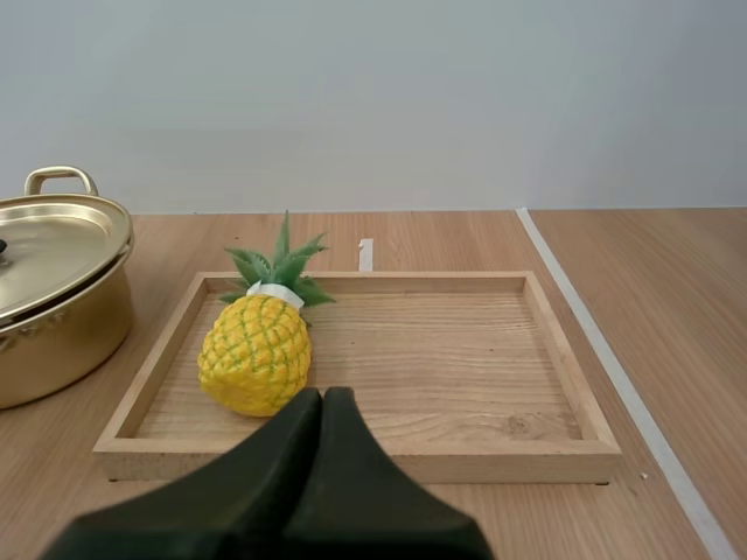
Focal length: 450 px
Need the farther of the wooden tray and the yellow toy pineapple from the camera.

the wooden tray

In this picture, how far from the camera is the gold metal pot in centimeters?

25 cm

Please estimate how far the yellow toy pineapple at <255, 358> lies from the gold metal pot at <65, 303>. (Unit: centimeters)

12 cm

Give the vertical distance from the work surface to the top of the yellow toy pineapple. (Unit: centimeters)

7 cm

